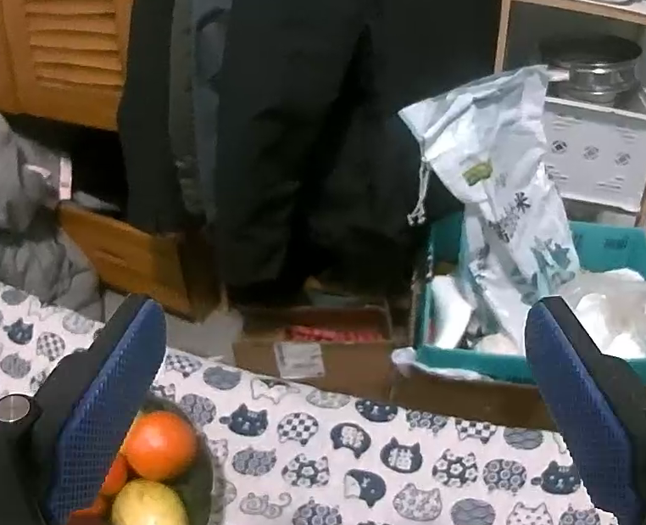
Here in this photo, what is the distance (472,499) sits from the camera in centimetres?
43.2

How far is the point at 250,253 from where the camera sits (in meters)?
0.72

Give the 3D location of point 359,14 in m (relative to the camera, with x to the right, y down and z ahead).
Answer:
(0.042, -0.292, 0.571)

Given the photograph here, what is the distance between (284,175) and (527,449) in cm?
43.9

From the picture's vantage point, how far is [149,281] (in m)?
1.05

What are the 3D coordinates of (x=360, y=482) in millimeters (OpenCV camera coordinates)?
(31, 200, 444)

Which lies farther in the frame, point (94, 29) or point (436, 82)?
point (94, 29)

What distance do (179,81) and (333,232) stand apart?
312mm

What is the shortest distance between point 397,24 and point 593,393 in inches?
23.14

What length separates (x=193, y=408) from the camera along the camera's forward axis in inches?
20.30

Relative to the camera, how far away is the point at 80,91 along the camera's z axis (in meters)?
0.83

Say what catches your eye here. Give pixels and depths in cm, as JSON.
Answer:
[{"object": "yellow fruit", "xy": [151, 521], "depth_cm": 36.7}]

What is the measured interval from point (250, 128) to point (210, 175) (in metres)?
0.13

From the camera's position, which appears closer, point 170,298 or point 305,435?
point 305,435

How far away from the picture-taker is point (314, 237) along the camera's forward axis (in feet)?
2.64

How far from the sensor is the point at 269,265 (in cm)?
73.9

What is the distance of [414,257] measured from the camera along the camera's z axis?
0.76m

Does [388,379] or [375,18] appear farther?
[388,379]
